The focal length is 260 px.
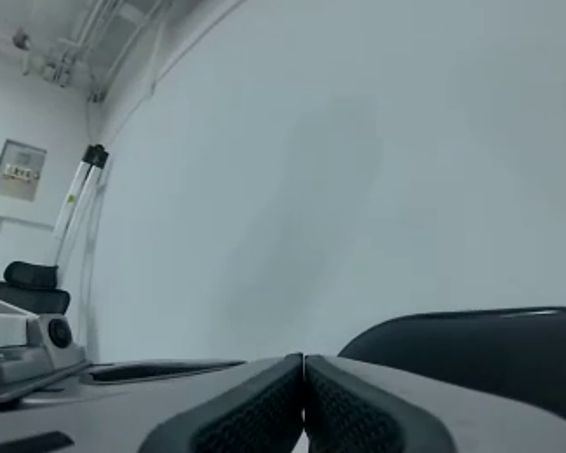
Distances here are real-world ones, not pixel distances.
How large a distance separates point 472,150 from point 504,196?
77 mm

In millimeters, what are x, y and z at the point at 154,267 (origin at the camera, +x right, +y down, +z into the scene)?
(-428, 137, 828)

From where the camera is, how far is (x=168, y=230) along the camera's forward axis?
0.809 metres

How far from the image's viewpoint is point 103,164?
1.618 m

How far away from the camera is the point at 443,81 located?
34.1 cm

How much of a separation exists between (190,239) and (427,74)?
666 millimetres

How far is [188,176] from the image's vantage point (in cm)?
79.0

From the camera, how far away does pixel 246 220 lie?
56.9cm

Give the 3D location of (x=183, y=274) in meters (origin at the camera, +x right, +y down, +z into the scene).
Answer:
(-0.273, 0.132, 0.699)

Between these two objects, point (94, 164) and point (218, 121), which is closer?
point (218, 121)

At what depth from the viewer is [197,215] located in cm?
70.6

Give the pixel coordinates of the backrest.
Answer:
[523,361]

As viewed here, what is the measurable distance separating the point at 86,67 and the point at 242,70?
9.002 ft

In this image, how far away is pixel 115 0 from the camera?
1592mm

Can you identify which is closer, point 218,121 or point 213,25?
point 218,121

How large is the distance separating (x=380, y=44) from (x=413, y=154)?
0.846 ft

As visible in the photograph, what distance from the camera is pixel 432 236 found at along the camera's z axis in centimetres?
32.2

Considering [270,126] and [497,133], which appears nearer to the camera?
[497,133]
